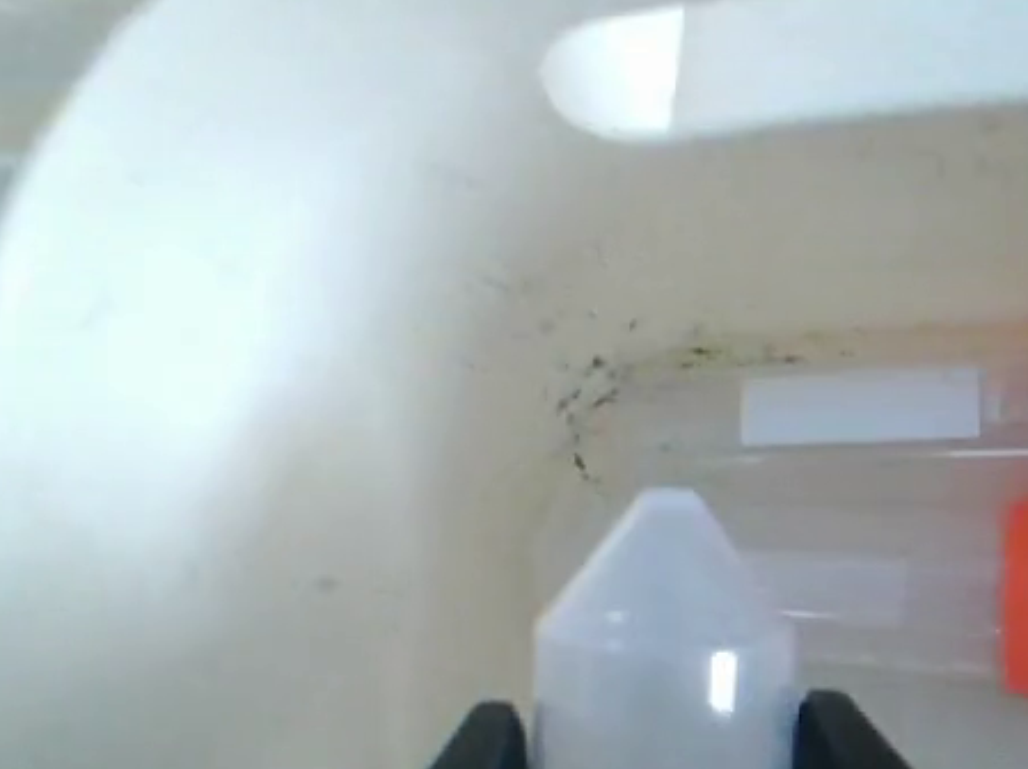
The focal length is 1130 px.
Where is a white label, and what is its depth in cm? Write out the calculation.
Location: (882, 403)
Edge pixels: (741, 411), (979, 404)
Size in the image = sqrt((979 - 741)^2 + (411 - 404)^2) = 238 px
Actual size ≈ 4.8 cm
Distance from the camera = focal length * actual size / size in the image = 1130 * 4.8 / 238 = 22.8 cm
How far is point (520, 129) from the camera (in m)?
0.156
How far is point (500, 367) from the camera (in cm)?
20.7
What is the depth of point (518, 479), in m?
0.235
